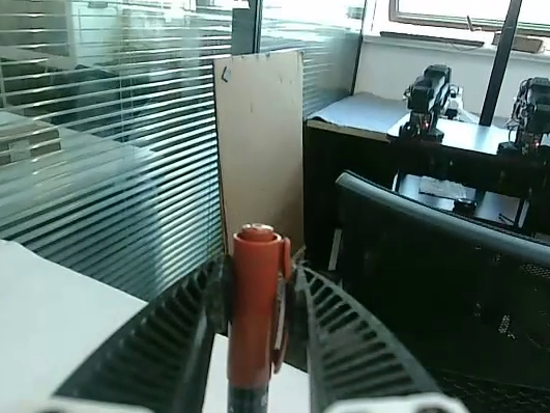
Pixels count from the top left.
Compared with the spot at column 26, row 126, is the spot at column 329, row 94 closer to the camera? No
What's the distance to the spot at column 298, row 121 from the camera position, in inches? 58.8
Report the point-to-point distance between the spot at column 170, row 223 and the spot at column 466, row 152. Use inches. 28.4
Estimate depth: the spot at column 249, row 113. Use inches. 48.3
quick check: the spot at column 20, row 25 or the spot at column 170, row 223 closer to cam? spot at column 20, row 25
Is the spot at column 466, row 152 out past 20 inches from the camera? Yes
